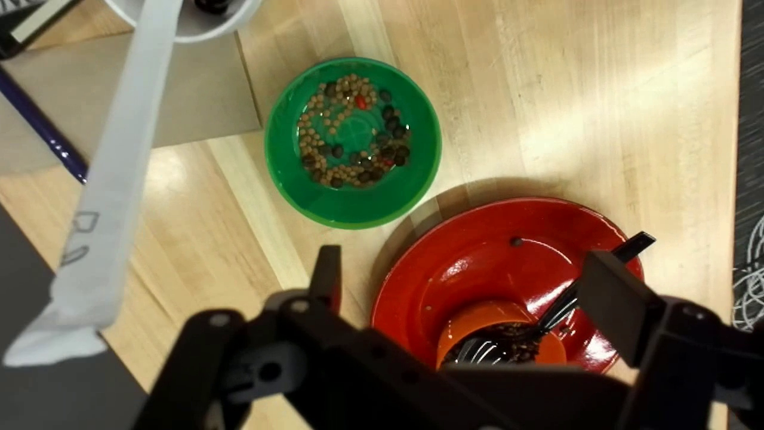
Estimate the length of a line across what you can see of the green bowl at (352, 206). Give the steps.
True size ≈ 12.0 cm
Opposite edges: (264, 143), (441, 143)
Apparent size = 441 - 264 = 177 px
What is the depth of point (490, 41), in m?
0.326
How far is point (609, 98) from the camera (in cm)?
35.0
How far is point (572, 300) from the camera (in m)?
0.352
